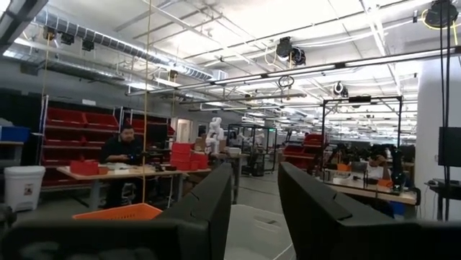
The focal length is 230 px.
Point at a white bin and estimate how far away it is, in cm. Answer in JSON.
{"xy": [23, 176], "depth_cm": 287.5}
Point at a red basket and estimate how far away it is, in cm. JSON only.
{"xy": [61, 118], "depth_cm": 341.4}
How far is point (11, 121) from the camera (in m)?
3.141
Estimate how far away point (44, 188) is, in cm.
320.2
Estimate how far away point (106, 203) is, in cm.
263.3
